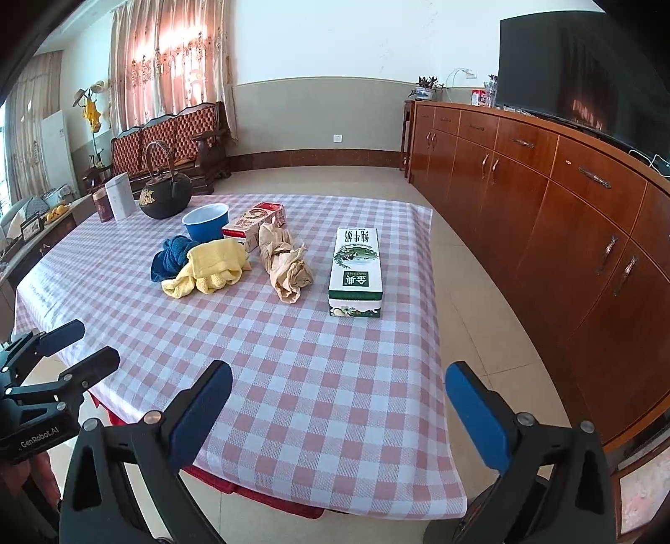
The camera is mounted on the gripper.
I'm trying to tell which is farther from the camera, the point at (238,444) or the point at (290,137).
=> point at (290,137)
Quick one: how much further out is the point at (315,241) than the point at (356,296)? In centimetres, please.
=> 14.0
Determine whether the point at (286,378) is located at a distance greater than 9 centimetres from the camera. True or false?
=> True.
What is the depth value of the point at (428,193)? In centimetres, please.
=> 175.1
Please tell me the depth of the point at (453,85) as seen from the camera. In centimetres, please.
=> 156.5
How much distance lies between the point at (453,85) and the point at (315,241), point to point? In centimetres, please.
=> 234.3
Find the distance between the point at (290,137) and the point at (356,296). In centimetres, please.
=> 260.2
